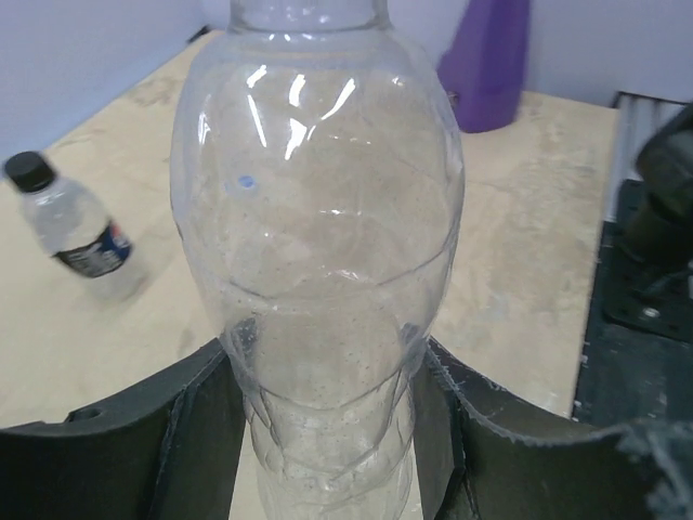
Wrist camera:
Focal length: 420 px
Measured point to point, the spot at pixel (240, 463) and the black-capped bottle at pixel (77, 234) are 9.0 in apart.
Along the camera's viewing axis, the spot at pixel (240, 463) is 12.7 in out.
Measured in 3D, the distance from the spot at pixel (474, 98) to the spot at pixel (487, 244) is 8.0 in.
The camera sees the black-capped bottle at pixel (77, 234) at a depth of 13.6 in.
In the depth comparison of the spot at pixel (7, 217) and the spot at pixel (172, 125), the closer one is the spot at pixel (7, 217).
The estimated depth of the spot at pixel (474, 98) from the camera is 20.7 in.
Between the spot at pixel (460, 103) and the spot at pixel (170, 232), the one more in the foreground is the spot at pixel (170, 232).
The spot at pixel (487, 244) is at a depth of 17.5 in.
